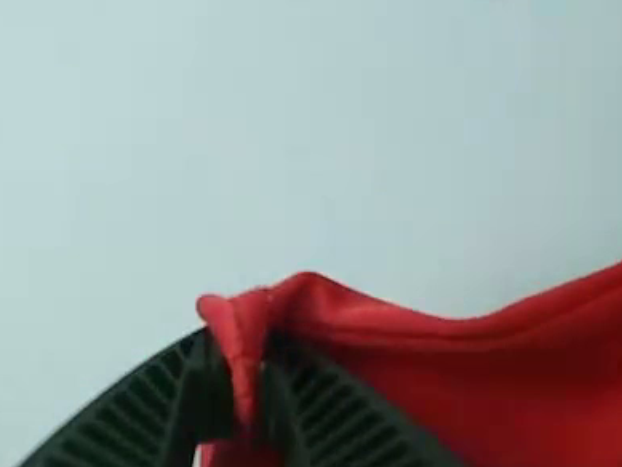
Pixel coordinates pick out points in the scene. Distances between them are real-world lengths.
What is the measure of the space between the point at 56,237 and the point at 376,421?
486 mm

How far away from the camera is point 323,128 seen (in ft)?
1.800

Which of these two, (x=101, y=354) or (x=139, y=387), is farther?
(x=101, y=354)

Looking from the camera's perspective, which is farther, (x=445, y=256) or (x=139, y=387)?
(x=445, y=256)

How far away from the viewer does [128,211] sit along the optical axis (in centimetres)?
54.7

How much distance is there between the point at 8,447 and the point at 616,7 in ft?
1.922

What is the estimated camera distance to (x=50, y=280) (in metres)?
0.555

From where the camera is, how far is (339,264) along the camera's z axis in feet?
1.896

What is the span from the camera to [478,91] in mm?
552

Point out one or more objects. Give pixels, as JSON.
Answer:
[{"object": "red cloth", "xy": [541, 399]}]

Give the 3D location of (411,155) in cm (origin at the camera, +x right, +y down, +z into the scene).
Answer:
(7.8, -6.0, 56.1)

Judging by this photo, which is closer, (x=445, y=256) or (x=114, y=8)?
(x=114, y=8)

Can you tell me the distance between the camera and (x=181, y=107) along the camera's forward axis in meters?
0.533

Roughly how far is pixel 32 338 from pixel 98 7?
10.27 inches

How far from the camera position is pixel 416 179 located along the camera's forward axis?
56.7cm

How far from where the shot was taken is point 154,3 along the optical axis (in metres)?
0.511

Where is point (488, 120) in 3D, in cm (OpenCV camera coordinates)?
(13.6, -8.7, 55.9)

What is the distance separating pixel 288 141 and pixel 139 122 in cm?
11.2
